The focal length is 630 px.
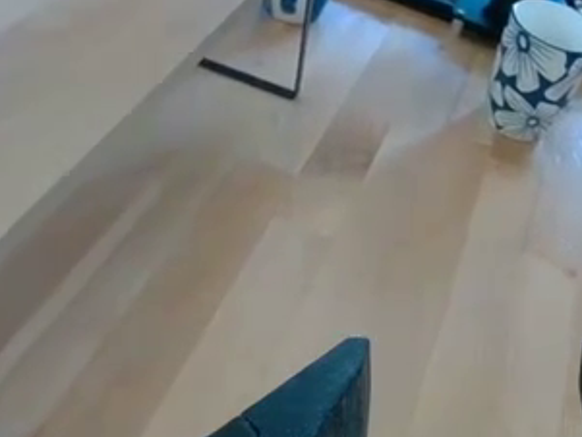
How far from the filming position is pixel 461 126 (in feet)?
1.916

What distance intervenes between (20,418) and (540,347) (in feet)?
1.070

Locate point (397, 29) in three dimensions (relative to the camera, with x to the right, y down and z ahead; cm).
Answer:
(11.8, -20.6, 68.4)

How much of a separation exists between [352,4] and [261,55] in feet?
0.510

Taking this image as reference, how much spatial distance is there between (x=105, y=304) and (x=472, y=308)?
246 mm

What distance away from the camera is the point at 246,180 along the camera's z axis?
504 mm

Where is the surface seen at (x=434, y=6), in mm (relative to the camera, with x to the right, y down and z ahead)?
(165, -243, 713)

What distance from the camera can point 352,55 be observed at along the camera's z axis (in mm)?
641

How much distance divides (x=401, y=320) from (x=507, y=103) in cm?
25.4

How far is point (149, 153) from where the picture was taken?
0.512 metres

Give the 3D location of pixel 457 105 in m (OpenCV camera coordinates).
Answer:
(0.165, -0.112, 0.607)

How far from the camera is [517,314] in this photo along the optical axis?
1.445 ft

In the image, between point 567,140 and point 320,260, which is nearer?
point 320,260

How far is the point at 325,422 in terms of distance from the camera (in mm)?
73

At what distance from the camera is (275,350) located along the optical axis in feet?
1.324

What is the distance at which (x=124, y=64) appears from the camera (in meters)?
0.336

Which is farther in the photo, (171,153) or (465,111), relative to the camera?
(465,111)

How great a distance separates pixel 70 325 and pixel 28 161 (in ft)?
0.492

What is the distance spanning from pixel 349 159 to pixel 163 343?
223 millimetres

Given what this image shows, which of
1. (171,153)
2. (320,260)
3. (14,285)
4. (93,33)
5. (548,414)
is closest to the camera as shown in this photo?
(93,33)

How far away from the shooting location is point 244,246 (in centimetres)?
46.0

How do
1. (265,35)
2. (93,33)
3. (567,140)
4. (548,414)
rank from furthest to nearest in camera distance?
(265,35) → (567,140) → (548,414) → (93,33)

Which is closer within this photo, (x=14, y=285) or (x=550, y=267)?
(x=14, y=285)
